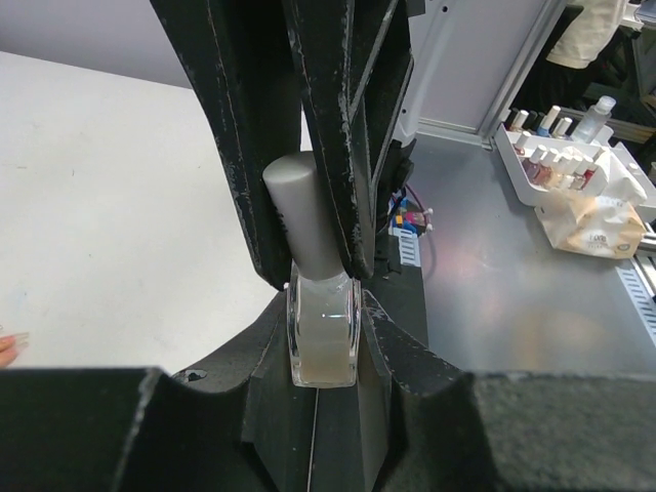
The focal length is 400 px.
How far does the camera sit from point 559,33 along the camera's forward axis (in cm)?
146.5

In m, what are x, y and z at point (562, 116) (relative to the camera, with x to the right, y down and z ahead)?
(0.469, -0.274, 0.805)

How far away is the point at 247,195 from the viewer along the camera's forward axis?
0.315 ft

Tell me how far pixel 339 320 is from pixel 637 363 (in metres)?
0.60

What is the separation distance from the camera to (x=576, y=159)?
0.71 meters

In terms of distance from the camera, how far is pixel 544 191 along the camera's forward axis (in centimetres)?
67.3

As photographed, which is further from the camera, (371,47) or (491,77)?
(491,77)

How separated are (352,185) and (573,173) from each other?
78.0 centimetres

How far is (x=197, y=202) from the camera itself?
0.58m

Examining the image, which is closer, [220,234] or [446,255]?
[220,234]

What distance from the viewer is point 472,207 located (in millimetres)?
682

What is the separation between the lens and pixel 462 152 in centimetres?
78.4

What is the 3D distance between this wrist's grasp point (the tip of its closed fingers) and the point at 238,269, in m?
0.39

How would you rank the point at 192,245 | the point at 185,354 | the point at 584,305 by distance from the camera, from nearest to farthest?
the point at 185,354
the point at 192,245
the point at 584,305

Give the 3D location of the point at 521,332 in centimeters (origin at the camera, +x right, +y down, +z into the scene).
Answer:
(25.5, 10.7, 53.4)

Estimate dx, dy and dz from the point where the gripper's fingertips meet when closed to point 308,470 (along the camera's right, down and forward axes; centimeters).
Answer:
(-2.0, 19.4, 23.6)

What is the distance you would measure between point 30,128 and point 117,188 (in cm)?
19.3

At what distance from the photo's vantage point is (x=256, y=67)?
3.69 inches

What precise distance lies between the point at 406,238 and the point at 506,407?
0.58m

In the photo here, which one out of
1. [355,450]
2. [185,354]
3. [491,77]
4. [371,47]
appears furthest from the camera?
[491,77]

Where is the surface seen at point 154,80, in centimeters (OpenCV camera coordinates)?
(-34.8, -34.0, 78.9)

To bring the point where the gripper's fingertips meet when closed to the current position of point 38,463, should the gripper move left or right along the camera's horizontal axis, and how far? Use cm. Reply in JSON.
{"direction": "left", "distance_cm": 2.0}

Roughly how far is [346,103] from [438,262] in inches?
20.69

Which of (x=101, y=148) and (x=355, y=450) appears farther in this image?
(x=101, y=148)

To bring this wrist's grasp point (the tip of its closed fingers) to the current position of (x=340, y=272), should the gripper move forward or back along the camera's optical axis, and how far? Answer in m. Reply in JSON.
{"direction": "back", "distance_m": 0.036}

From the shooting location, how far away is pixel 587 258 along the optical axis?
2.141 feet

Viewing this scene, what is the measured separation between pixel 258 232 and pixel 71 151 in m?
0.64
